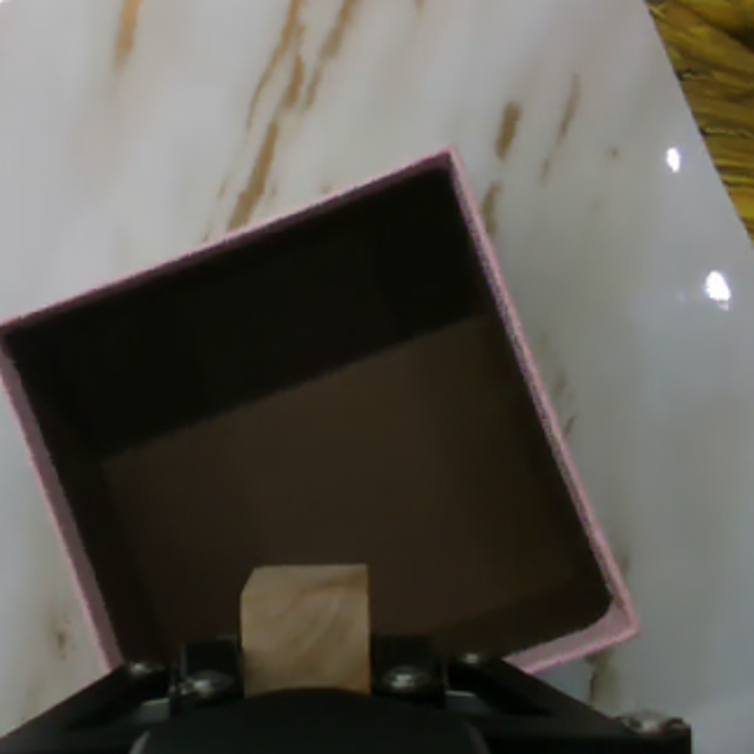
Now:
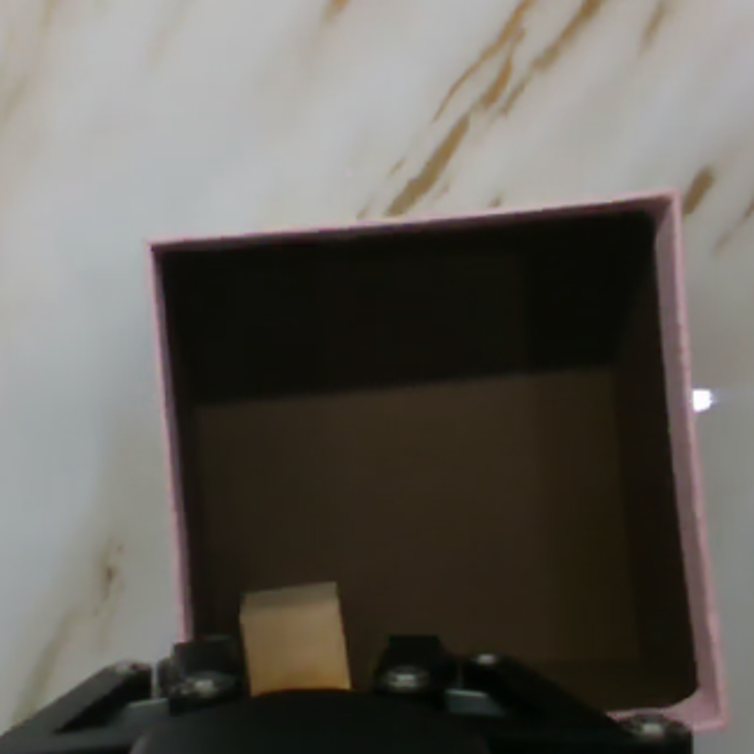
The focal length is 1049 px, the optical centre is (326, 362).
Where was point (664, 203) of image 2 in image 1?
[447, 158]
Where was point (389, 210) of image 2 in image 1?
[229, 226]
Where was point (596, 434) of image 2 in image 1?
[477, 381]
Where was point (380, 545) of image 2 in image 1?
[304, 542]
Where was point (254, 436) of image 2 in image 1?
[159, 473]
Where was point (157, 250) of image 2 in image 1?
out of view
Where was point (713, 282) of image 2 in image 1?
[547, 208]
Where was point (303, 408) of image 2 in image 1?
[197, 434]
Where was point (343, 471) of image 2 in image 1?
[250, 482]
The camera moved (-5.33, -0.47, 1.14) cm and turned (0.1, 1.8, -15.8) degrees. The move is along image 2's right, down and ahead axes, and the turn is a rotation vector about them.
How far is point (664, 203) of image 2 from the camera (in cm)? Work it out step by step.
Match in image 1: (447, 158)
Lens distortion: small
With the camera's turn undone = (447, 158) rotated by (-0.1, -1.8, 15.8) degrees = (465, 197)
Parallax in x = 465 − 664 = -199 px
Pixels from centre = 465 − 326 = 139 px
Depth = (focal length × move right − pixels from centre × move ahead) ÷ parallax = (1049 × (-5.33) − 139 × 1.14) ÷ (-199) = (-5591.17 − 158.46) ÷ (-199) = -5749.63 ÷ (-199) = 28.9 cm
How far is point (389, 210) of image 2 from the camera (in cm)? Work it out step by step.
Match in image 1: (229, 226)
Lens distortion: small
With the camera's turn undone = (229, 226) rotated by (-0.1, -1.8, 15.8) degrees = (237, 202)
Parallax in x = 237 − 389 = -152 px
Pixels from centre = 237 − 326 = -89 px
Depth = (focal length × move right − pixels from centre × move ahead) ÷ parallax = (1049 × (-5.33) − (-89) × 1.14) ÷ (-152) = (-5591.17 − (-101.46)) ÷ (-152) = -5489.71 ÷ (-152) = 36.1 cm
